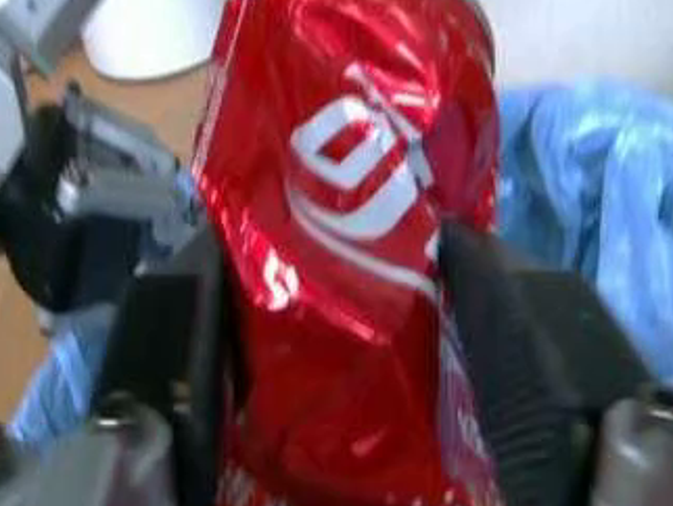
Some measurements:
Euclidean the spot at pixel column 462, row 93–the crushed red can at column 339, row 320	4.2 centimeters
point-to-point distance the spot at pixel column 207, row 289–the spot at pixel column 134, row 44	113.2 centimeters
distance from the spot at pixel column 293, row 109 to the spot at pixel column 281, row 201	1.3 centimeters
